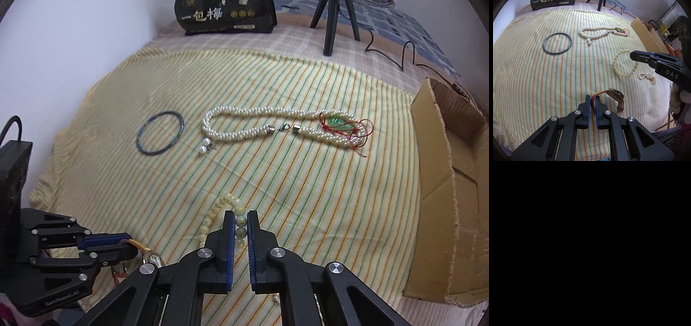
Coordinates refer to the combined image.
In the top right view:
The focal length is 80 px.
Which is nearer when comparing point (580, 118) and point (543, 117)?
point (580, 118)

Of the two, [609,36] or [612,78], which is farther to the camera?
[609,36]

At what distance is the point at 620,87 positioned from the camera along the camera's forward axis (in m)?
0.158

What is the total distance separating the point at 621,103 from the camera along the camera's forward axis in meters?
0.134

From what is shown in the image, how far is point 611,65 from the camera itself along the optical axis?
0.168 m

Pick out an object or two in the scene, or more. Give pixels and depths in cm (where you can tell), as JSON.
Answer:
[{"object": "striped cloth", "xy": [530, 74], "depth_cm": 11.4}, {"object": "small pearl chain", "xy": [647, 76]}, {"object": "watch", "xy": [615, 97], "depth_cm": 13.3}, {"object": "long pearl necklace", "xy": [602, 32]}, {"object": "dark bangle", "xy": [557, 43]}, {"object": "bead bracelet", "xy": [624, 64]}]

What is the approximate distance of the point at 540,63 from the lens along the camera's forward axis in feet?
0.415

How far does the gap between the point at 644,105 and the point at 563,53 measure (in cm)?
23.8

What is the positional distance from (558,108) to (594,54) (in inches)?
5.19

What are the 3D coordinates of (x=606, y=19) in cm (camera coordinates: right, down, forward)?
(5.5, -23.7, 23.5)

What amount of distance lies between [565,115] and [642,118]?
0.189 meters

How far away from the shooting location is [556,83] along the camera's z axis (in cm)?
12.6

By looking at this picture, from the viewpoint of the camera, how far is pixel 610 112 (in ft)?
0.255

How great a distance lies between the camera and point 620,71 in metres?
0.170

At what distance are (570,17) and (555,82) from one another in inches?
8.89

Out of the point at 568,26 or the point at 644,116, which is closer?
the point at 644,116

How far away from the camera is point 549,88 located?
12.0 cm

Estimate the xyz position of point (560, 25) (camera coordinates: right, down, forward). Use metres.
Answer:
(-0.093, -0.156, 0.170)
